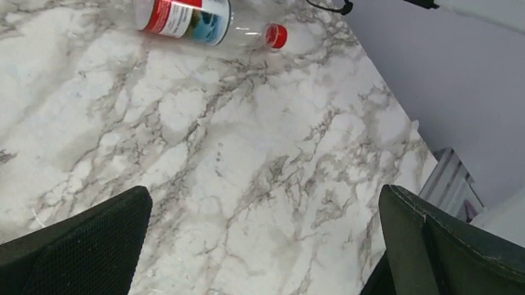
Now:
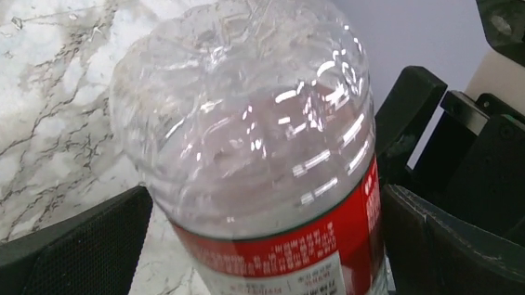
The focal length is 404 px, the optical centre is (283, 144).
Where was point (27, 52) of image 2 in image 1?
[90, 92]
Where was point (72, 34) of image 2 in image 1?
[119, 74]
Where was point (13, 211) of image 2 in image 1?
[91, 195]
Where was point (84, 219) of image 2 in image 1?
on the gripper
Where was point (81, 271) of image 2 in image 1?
on the gripper
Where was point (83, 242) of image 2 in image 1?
on the gripper
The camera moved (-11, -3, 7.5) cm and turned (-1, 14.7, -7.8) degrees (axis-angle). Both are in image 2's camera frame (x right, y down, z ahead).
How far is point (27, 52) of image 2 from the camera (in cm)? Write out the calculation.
Match in image 1: (90, 92)
Lens distortion: small
With the camera's turn undone = (90, 92) rotated by (1, -14.7, 7.8) degrees = (-48, 36)
Shift in x = -48 − 27 = -75 px
Pixels from centre = -48 − 283 = -331 px
Depth = (focal length × move right − pixels from centre × move ahead) ÷ shift = (404 × (-11) − (-331) × 7.5) ÷ (-75) = (-4444 − (-2482.5)) ÷ (-75) = -1961.5 ÷ (-75) = 26.2 cm
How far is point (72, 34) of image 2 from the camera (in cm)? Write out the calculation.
Match in image 1: (119, 74)
Lens distortion: small
With the camera's turn undone = (119, 74) rotated by (1, -14.7, 7.8) degrees = (-6, 23)
Shift in x = -6 − 72 = -78 px
Pixels from centre = -6 − 283 = -289 px
Depth = (focal length × move right − pixels from centre × move ahead) ÷ shift = (404 × (-11) − (-289) × 7.5) ÷ (-78) = (-4444 − (-2167.5)) ÷ (-78) = -2276.5 ÷ (-78) = 29.2 cm
